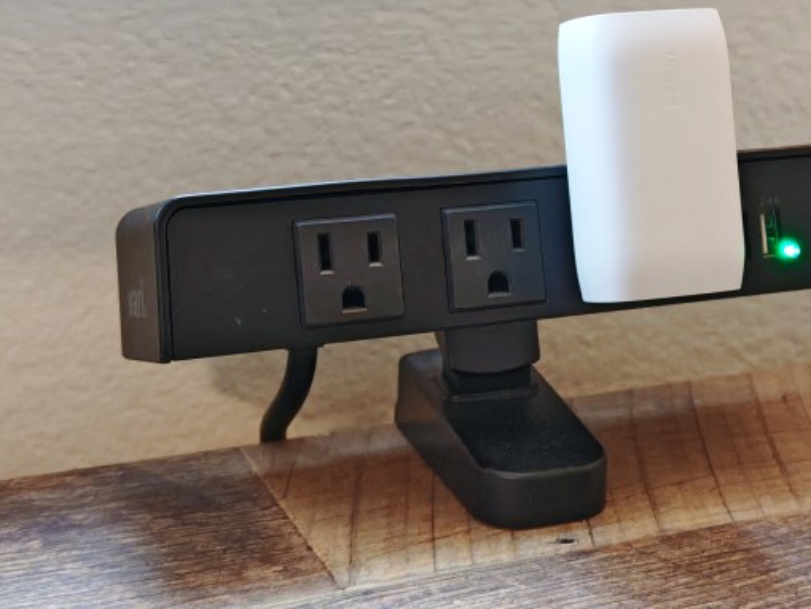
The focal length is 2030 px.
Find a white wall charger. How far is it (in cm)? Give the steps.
Pixel: (650, 155)
Opposite edges: (638, 11), (663, 295)
Size in the image = sqrt((663 - 638)^2 + (295 - 11)^2) = 285 px
True size ≈ 7.5 cm
Distance = focal length * true size / size in the image = 2030 * 7.5 / 285 = 53.4 cm
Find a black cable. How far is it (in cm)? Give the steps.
Pixel: (289, 394)
Opposite edges: (268, 440), (309, 349)
Size in the image = sqrt((309 - 268)^2 + (440 - 349)^2) = 100 px
True size ≈ 3.1 cm
Distance = focal length * true size / size in the image = 2030 * 3.1 / 100 = 62.9 cm
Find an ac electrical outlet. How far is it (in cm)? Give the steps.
Pixel: (349, 270)
Opposite edges: (336, 324), (362, 216)
Size in the image = sqrt((362 - 336)^2 + (324 - 216)^2) = 111 px
True size ≈ 2.9 cm
Distance = focal length * true size / size in the image = 2030 * 2.9 / 111 = 53.0 cm
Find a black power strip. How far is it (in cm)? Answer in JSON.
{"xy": [448, 292], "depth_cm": 54.4}
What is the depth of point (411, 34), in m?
0.69
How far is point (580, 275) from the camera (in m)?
0.55
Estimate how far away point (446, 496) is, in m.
0.57
